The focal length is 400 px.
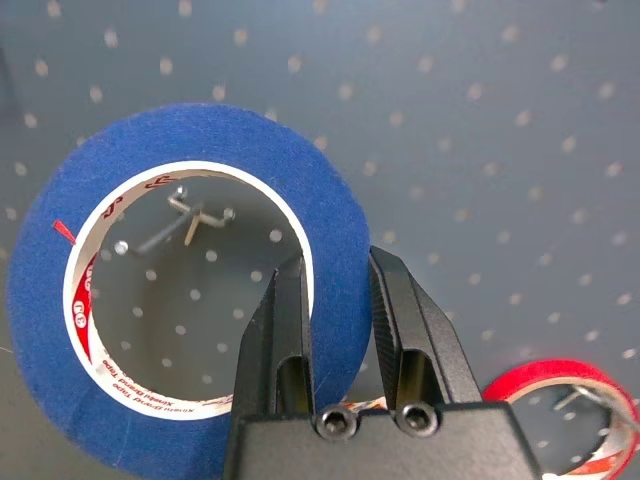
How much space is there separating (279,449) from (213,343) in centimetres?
18.3

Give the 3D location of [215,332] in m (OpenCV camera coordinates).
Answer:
(-0.058, 0.055, 0.231)

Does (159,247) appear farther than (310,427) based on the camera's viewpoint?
Yes

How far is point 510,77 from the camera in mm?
186

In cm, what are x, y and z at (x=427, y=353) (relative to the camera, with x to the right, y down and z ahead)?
(2.4, 2.4, 8.4)

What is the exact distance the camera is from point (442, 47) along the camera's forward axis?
0.183 metres

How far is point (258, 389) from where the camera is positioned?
7.9cm

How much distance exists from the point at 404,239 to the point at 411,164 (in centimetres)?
4.0

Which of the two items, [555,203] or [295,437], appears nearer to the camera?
[295,437]

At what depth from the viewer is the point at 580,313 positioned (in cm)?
22.2

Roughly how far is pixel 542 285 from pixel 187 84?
8.55 inches

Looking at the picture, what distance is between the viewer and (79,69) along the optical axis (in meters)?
0.193

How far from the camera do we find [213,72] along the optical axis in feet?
0.627

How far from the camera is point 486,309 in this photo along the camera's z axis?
0.223 meters

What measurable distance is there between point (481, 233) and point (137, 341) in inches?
8.20

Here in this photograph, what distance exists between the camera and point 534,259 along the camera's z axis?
0.704 feet

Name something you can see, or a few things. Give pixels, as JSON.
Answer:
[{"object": "metal hook", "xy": [184, 216]}, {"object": "blue tape ring", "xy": [250, 139]}]

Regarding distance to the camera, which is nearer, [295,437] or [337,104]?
[295,437]
